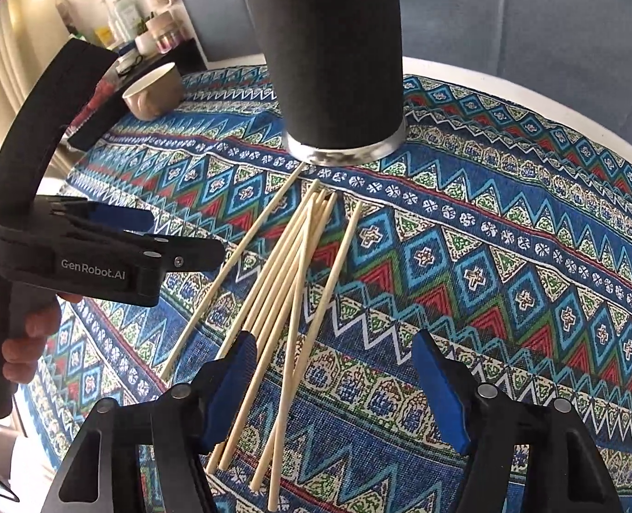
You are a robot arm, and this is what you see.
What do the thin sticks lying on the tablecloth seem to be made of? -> They seem to be made of light-coloured wood or bamboo.
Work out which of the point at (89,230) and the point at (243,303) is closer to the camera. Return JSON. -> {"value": "point at (89,230)"}
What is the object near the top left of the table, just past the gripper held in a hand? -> A cup or mug
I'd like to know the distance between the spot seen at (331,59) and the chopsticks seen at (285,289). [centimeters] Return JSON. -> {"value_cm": 14.7}
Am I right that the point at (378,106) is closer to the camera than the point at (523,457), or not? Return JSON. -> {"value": false}
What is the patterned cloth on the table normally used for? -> It is normally used to cover and protect a table.
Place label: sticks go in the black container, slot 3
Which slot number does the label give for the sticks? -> Slot 3
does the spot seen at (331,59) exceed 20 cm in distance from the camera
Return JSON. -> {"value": false}
